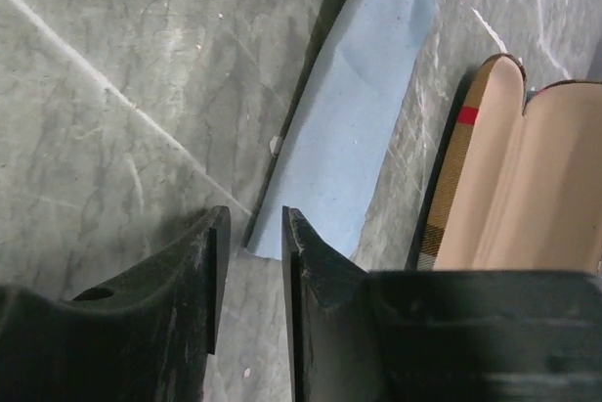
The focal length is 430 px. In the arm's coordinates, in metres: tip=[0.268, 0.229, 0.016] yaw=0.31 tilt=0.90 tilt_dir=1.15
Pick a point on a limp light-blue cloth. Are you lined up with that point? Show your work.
Limp light-blue cloth: pixel (333, 152)
Spot straight below the gripper: (235, 209)
Gap right in the picture ≈ 0.050 m
Gap up in the picture ≈ 0.015 m
Picture right, in the arm's axes = (cos(yaw), sin(yaw)) = (cos(0.31), sin(0.31)) = (0.952, 0.305)
Picture up, in the arm's axes = (-sin(yaw), cos(yaw)) = (-0.305, 0.952)
Move = gap right · picture right + gap up · picture up = 0.050 · (0.952, 0.305) + 0.015 · (-0.305, 0.952) = (0.043, 0.030) m
Target = tip + move = (0.268, 0.229) + (0.043, 0.030) = (0.311, 0.259) m
Distance to move = √(0.043² + 0.030²) = 0.052 m
Lined up (within 0.02 m)? 0.052 ≥ 0.02, so no
